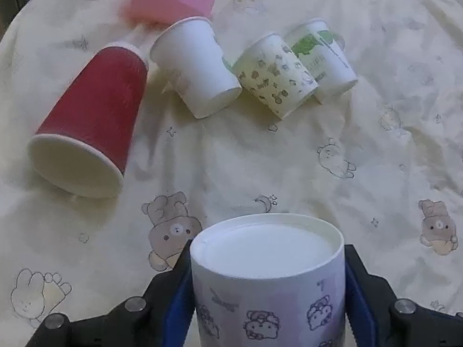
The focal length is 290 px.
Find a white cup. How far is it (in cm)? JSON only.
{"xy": [187, 51], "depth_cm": 23.6}
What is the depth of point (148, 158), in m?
0.24
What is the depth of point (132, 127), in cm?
22.5
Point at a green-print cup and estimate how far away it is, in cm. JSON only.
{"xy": [268, 70], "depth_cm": 26.3}
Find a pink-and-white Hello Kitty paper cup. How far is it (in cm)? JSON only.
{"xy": [268, 276], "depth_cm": 7.3}
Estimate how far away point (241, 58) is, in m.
0.26
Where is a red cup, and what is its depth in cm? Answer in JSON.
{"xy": [79, 147], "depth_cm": 16.0}
